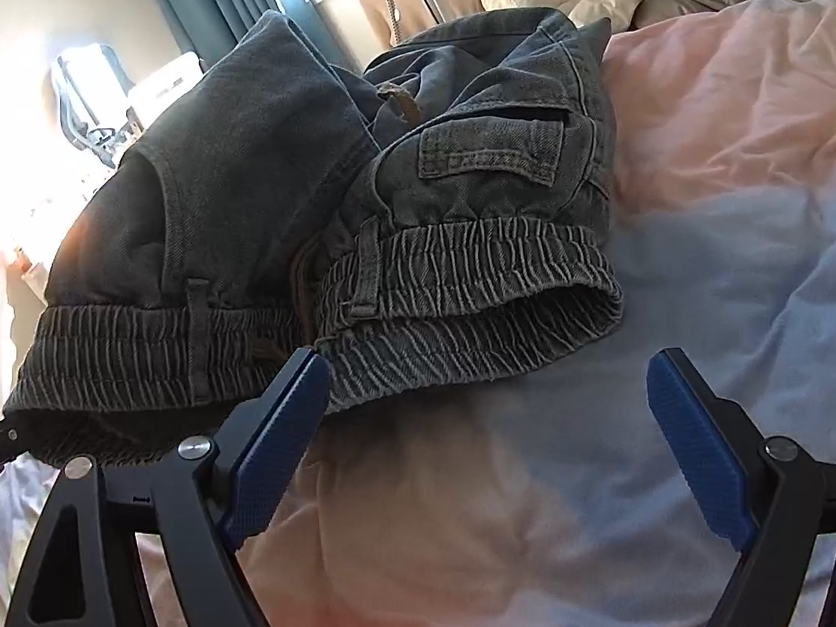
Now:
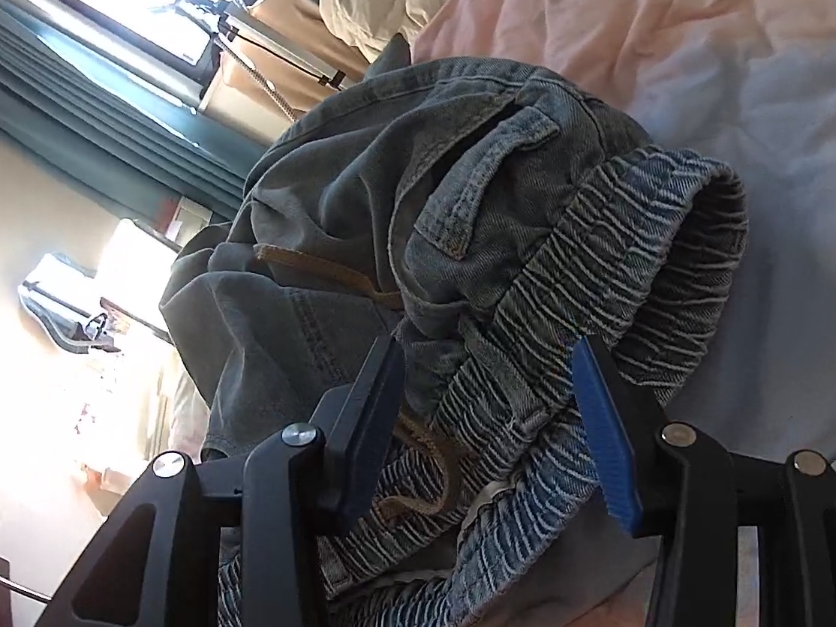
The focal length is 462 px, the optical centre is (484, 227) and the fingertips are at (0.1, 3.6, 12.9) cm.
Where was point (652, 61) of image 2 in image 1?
out of view
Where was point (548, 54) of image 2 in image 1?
[759, 112]
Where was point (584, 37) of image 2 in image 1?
[798, 115]
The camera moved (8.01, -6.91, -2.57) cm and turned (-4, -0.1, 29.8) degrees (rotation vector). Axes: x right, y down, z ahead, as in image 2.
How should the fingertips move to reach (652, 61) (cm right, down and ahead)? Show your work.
Same point in image 1: out of view, so can't triangulate
Estimated depth ≈ 23.4 cm
Right of the camera ≈ 9.4 cm
Down from the camera ≈ -9.3 cm
From the fingertips = (right, down, depth) - fingertips = (9.4, -9.3, 23.4) - (0.1, 3.6, 12.9) = (9.3, -12.9, 10.5) cm
Between the fingers? no
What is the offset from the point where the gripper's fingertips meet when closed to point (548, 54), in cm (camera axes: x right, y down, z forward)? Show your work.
Same point in image 1: (759, 112)
Lens distortion: too large to triangulate
Estimated depth ≈ 29.2 cm
Right of the camera ≈ 4.3 cm
Down from the camera ≈ -11.6 cm
From the fingertips = (right, down, depth) - fingertips = (4.3, -11.6, 29.2) - (0.1, 3.6, 12.9) = (4.2, -15.2, 16.3) cm
Between the fingers? no
